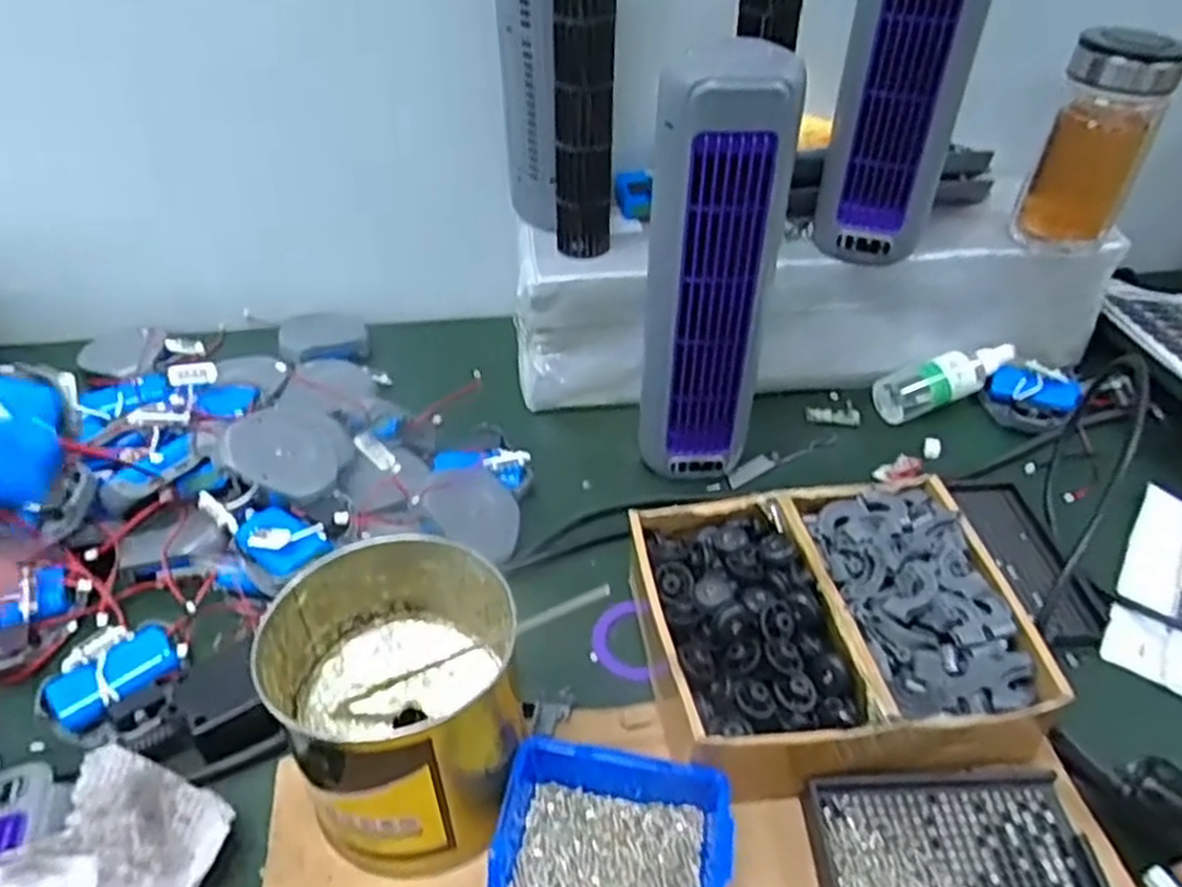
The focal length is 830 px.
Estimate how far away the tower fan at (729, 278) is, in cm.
55.6
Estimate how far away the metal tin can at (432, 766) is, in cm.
42.7
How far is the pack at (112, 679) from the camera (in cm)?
49.0
